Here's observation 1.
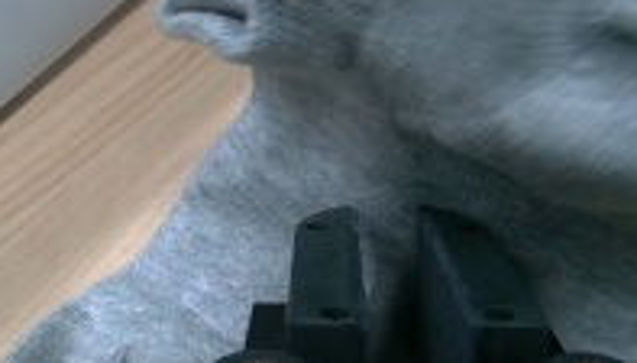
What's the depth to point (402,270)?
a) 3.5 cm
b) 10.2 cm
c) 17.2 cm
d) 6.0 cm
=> b) 10.2 cm
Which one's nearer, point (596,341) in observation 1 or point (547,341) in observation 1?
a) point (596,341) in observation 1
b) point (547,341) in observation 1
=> b) point (547,341) in observation 1
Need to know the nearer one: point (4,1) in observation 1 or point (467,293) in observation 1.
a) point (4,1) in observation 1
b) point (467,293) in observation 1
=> b) point (467,293) in observation 1
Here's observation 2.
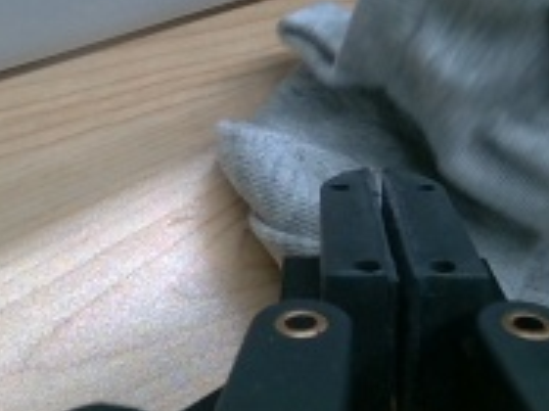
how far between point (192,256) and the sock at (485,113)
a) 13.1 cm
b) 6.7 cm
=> b) 6.7 cm
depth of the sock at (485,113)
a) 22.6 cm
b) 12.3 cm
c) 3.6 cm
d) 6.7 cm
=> b) 12.3 cm
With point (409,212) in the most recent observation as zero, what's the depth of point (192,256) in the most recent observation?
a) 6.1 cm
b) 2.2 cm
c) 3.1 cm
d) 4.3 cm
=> d) 4.3 cm
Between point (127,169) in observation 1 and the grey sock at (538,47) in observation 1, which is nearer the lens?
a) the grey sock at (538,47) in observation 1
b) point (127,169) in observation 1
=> a) the grey sock at (538,47) in observation 1
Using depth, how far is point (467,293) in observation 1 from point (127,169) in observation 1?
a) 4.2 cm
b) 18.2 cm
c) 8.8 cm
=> c) 8.8 cm
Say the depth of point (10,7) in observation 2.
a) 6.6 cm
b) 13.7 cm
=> b) 13.7 cm
